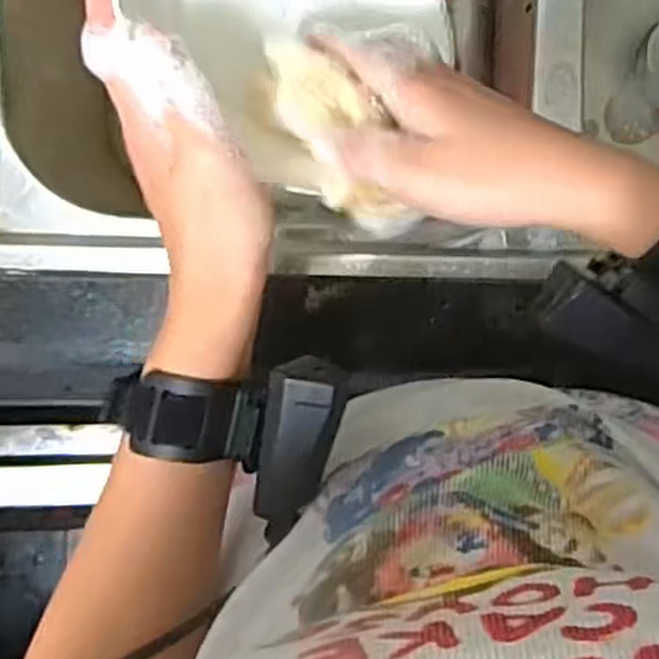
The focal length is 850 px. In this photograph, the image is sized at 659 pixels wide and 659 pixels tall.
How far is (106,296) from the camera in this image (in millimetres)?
543

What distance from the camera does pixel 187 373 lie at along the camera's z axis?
15.21 inches

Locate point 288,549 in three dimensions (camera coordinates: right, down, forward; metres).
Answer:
(-0.015, 0.096, 0.399)

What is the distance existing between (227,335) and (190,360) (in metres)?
0.019

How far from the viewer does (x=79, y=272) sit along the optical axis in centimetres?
54.9

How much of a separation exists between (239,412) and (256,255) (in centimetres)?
7.2

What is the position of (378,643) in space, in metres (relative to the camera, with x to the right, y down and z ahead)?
(0.016, 0.090, 0.260)

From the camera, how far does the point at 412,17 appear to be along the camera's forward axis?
1.468 ft

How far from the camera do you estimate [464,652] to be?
0.242 meters

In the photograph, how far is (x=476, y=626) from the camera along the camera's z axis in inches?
10.04

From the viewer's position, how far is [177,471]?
1.350 ft

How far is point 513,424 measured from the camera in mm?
400

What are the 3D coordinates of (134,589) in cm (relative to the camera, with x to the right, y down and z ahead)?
(-8.0, 10.9, 40.2)

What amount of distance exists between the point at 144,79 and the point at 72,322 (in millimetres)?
223

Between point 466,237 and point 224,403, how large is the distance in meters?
0.214

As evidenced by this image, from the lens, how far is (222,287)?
0.378 meters
